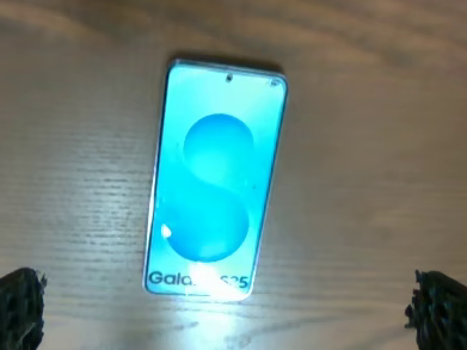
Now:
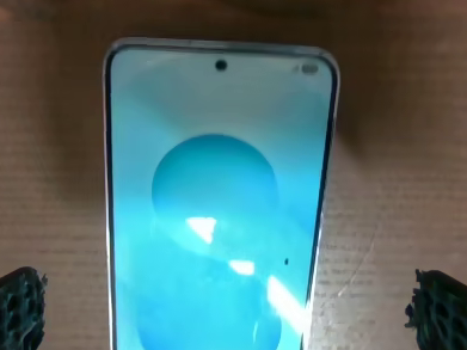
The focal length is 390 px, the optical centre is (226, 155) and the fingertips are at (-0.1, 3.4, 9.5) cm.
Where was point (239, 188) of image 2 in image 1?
[232, 144]
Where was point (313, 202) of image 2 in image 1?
[270, 155]
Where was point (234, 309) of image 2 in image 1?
[222, 216]
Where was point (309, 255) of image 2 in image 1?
[267, 184]
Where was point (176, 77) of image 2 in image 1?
[205, 82]
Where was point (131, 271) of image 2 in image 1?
[167, 193]
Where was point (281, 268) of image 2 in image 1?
[251, 190]
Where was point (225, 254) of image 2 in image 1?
[221, 182]
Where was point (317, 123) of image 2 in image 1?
[275, 112]
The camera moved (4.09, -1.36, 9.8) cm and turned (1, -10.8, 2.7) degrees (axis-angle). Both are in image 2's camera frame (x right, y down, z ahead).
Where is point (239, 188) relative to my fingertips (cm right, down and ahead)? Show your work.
Match in image 1: (232, 144)
Lens distortion: small
Corrected for the turn = (232, 144) rotated by (-1, 10.8, -2.7) degrees = (306, 149)
Parallax in x = 306 - 239 = 67 px
Pixels from centre = 306 - 226 = 80 px
Depth = (focal length * move right - pixels from centre * move ahead) / parallax = (390 * 4.09 - 80 * 9.8) / 67 = (1595.1 - 784) / 67 = 811.1 / 67 = 12.1 cm
Right of the camera = (x - centre x) * depth / focal length = (239 - 226) * 12.1 / 390 = 0.4 cm
Down from the camera = (y - centre y) * depth / focal length = (188 - 155) * 12.1 / 390 = 1.0 cm
Offset = (right, down, depth) - fingertips = (0.4, 1.0, 12.1) - (-0.1, 3.4, 9.5) = (0.5, -2.4, 2.6) cm
Between the fingers? no
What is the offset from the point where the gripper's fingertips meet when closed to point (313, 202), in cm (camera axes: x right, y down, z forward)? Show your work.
Match in image 1: (270, 155)
Lens distortion: small
Corrected for the turn = (270, 155) rotated by (-1, 10.8, -2.7) degrees = (347, 158)
Parallax in y = 158 - 202 = -44 px
Pixels from centre = 158 - 155 = 3 px
Depth = (focal length * move down - pixels from centre * move ahead) / parallax = (390 * (-1.36) - 3 * 9.8) / (-44) = (-530.4 - 29.4) / (-44) = -559.8 / (-44) = 12.7 cm
Right of the camera = (x - centre x) * depth / focal length = (313 - 226) * 12.7 / 390 = 2.8 cm
Down from the camera = (y - centre y) * depth / focal length = (202 - 155) * 12.7 / 390 = 1.5 cm
Offset = (right, down, depth) - fingertips = (2.8, 1.5, 12.7) - (-0.1, 3.4, 9.5) = (2.9, -1.9, 3.2) cm
Between the fingers? no
